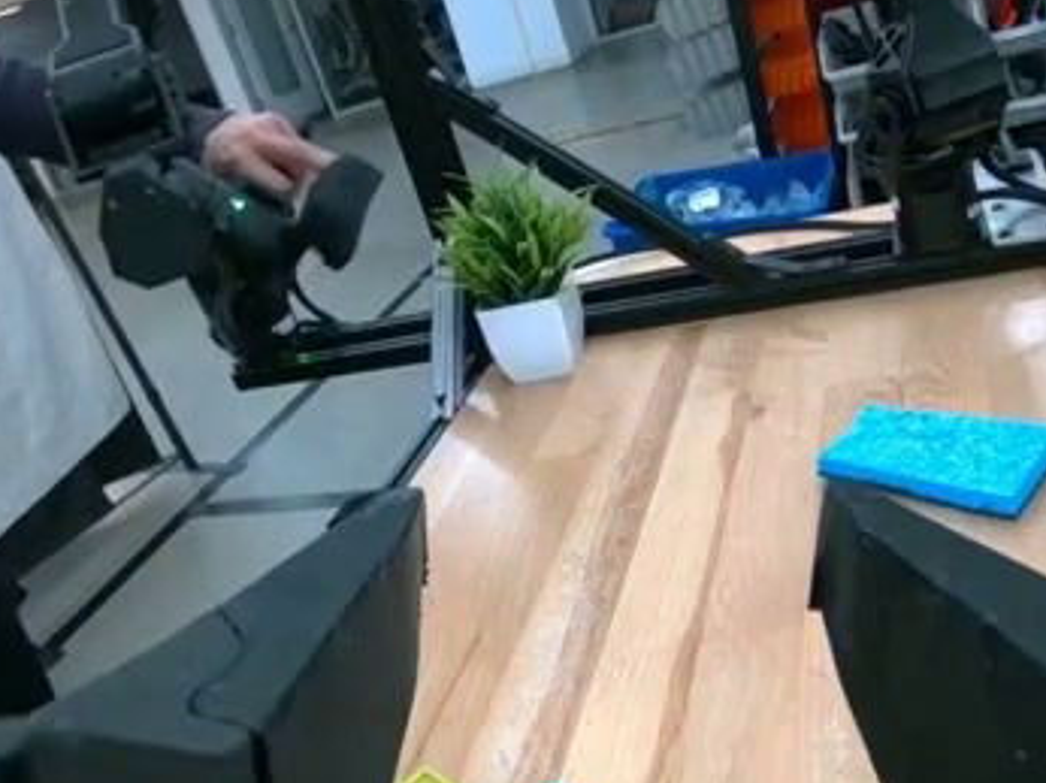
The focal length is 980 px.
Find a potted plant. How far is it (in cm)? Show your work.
Location: (518, 231)
Edges: (506, 175), (547, 379)
Apparent size = √((547 - 506)² + (379 - 175)²) = 208 px
Real size ≈ 15.7 cm
Depth = focal length × real size / apparent size = 980 × 15.7 / 208 = 74.0 cm
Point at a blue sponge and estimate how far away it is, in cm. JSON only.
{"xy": [968, 461], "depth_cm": 48.5}
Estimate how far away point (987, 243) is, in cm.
68.7
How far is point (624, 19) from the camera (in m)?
5.726
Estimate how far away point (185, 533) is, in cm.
258.0
